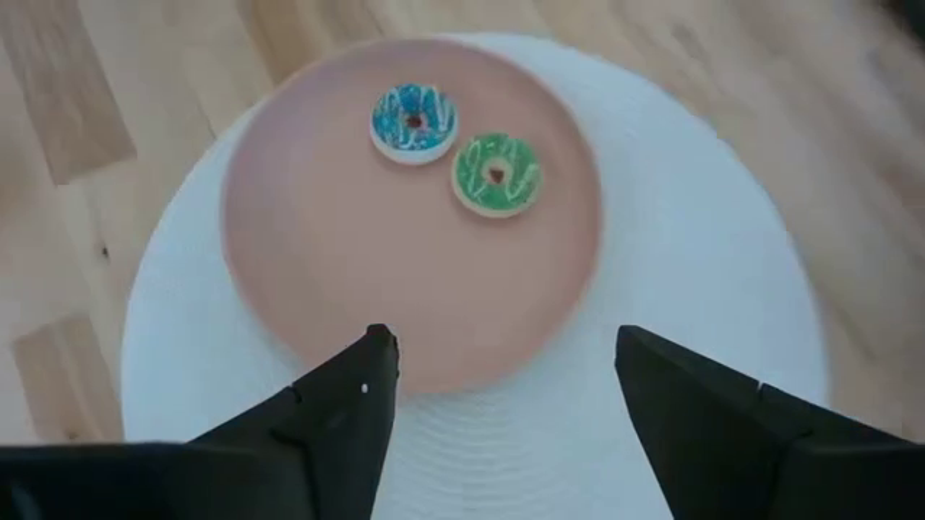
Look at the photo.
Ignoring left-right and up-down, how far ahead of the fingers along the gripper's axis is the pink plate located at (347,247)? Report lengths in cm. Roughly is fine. about 14 cm
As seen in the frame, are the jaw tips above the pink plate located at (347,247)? no
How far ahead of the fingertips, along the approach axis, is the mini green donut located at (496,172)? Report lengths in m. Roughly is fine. about 0.16 m
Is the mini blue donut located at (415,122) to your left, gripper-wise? yes
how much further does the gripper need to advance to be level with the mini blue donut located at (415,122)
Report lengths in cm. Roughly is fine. about 17 cm
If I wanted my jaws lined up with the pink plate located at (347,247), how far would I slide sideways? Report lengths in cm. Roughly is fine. left by 7 cm
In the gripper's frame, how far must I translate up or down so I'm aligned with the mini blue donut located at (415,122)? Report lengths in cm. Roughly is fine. up by 4 cm
